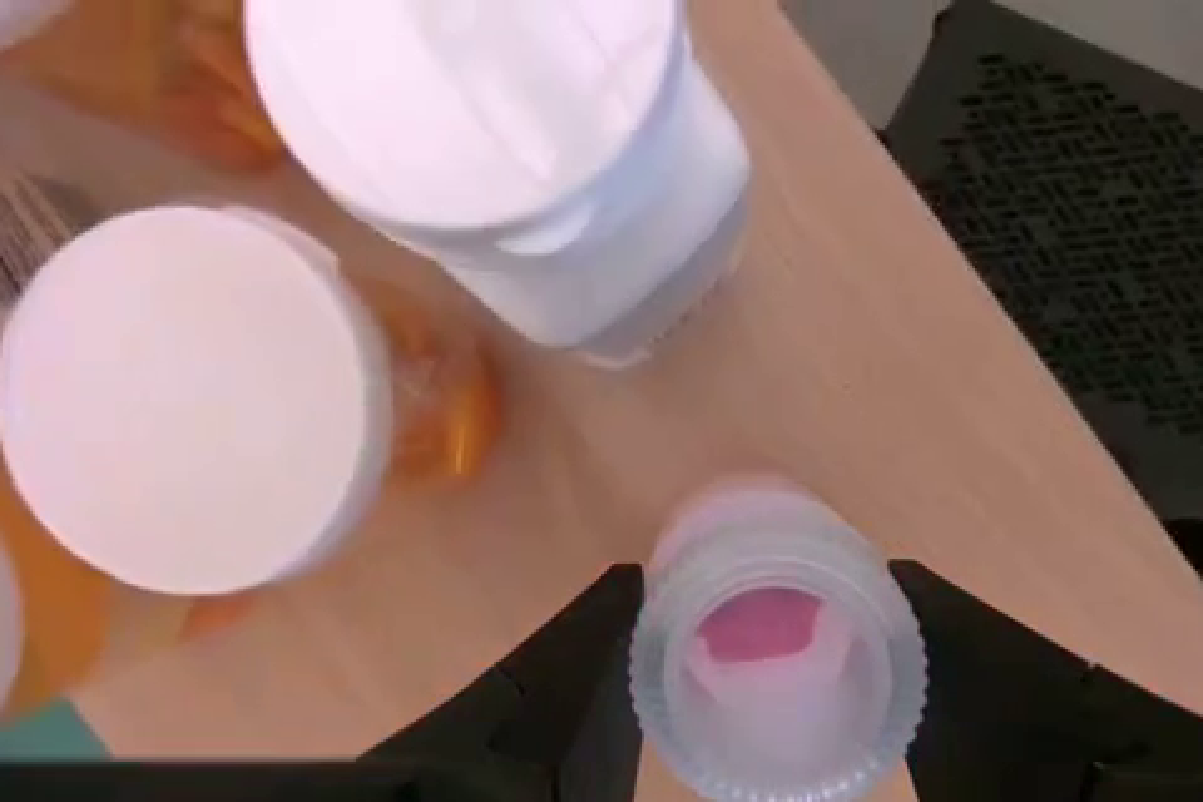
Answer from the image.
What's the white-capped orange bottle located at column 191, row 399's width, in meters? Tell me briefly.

Probably around 0.045 meters.

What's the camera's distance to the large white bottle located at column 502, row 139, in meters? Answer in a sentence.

That's 0.072 meters.

